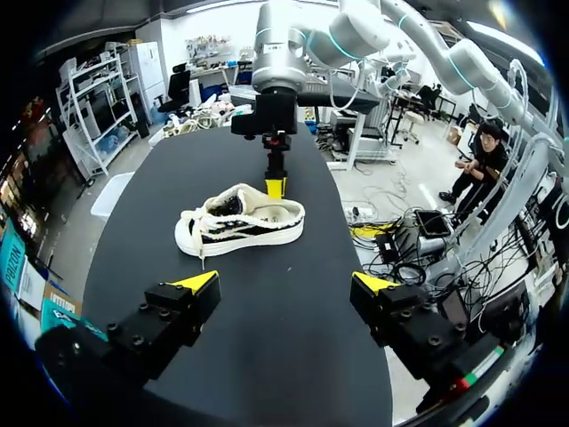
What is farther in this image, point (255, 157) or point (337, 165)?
point (337, 165)

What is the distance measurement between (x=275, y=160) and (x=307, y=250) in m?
0.177

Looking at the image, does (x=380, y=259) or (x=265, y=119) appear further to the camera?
(x=380, y=259)

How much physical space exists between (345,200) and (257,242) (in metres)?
1.275

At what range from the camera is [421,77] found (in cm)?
300.2

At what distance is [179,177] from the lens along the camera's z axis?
50.2 centimetres

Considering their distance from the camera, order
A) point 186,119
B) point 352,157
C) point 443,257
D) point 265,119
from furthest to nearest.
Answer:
point 352,157
point 186,119
point 443,257
point 265,119

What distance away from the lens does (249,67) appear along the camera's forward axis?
3349mm

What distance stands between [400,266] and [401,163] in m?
1.464

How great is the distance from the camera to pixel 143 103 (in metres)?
2.406

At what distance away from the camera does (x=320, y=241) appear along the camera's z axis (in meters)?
0.364

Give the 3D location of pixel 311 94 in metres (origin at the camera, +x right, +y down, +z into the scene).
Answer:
(0.176, -0.792, 1.124)

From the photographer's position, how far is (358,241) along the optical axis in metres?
1.149

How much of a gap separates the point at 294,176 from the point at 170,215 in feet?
1.114

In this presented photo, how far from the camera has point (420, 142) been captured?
234.6 centimetres

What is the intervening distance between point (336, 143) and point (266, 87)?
1.821 m

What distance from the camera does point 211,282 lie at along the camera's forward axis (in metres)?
0.094

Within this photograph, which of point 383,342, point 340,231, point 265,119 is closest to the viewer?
point 383,342

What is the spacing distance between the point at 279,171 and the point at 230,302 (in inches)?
9.34

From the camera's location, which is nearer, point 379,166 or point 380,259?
point 380,259

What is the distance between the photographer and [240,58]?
3373 mm

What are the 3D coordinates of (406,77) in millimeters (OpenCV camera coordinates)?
(1054, -1147, 1084)

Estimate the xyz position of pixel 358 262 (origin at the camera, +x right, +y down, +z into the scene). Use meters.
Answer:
(0.139, 0.104, 0.332)
